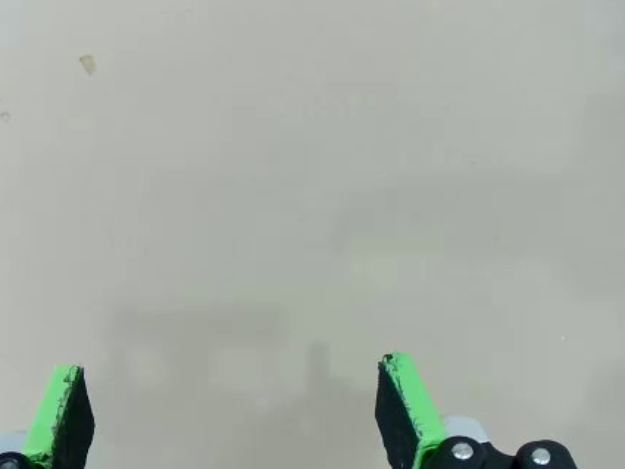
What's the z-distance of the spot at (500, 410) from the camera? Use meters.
0.245m

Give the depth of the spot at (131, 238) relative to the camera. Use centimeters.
25.6cm

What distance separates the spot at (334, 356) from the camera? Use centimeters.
24.9cm

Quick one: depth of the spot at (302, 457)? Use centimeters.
24.1cm

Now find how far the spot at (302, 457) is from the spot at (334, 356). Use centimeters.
5.2cm

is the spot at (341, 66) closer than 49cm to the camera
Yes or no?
yes

